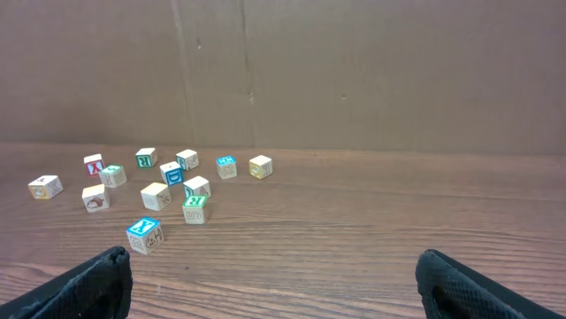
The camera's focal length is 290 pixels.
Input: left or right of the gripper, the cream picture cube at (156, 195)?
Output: Left
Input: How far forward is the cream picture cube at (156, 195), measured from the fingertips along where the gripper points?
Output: 11.7 inches
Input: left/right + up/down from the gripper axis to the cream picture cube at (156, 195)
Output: Left by 7.5 inches; down by 6.3 inches
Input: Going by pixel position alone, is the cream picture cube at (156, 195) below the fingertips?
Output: No
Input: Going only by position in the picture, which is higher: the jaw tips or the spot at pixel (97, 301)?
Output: The jaw tips
